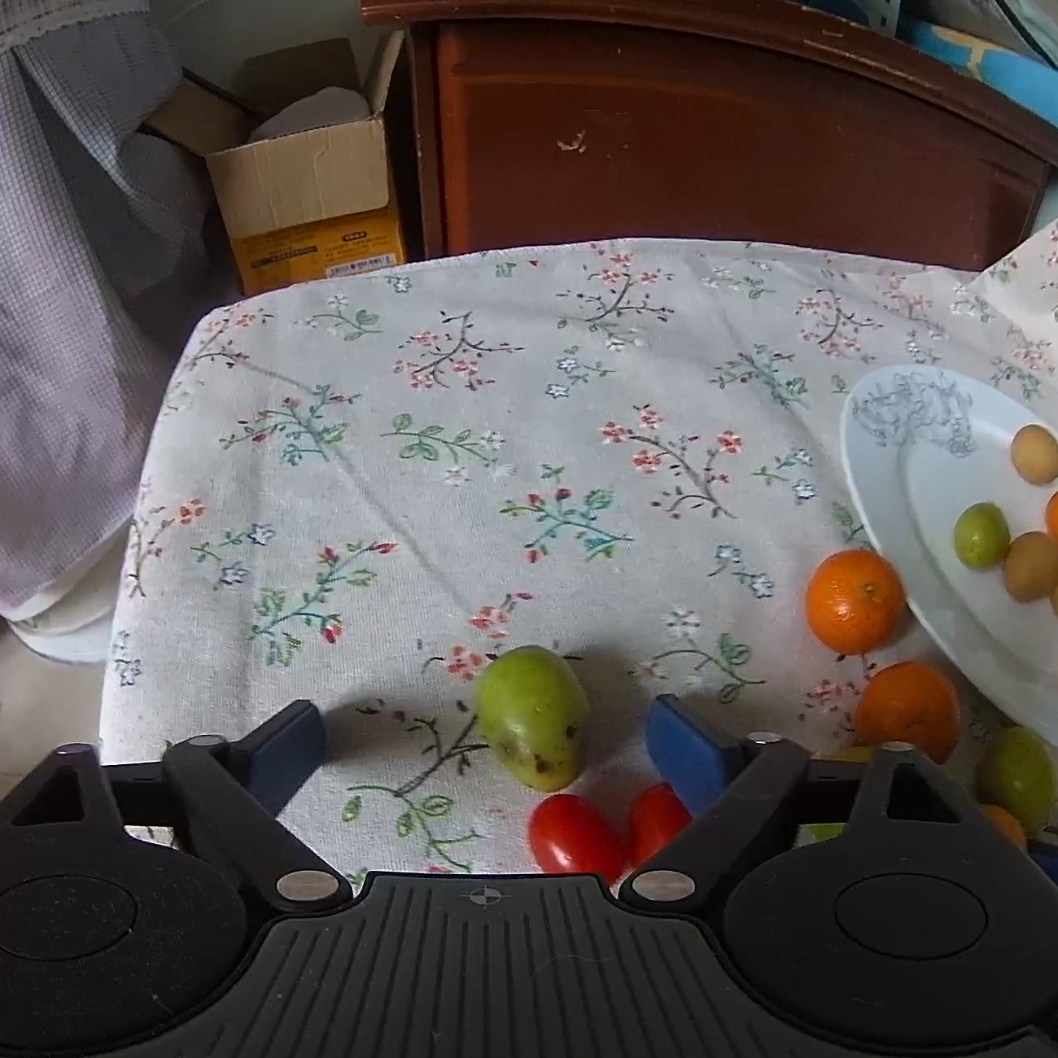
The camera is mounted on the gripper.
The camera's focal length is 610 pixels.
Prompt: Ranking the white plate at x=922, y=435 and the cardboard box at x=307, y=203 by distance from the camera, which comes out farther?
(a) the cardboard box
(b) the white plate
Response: (a)

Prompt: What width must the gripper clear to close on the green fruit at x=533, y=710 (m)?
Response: 0.026 m

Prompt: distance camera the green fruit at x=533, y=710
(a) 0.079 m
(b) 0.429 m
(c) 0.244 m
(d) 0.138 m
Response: (d)

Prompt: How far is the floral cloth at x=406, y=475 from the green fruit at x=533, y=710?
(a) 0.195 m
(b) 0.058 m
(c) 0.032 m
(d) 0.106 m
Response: (d)

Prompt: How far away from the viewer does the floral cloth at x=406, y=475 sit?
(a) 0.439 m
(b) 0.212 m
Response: (b)

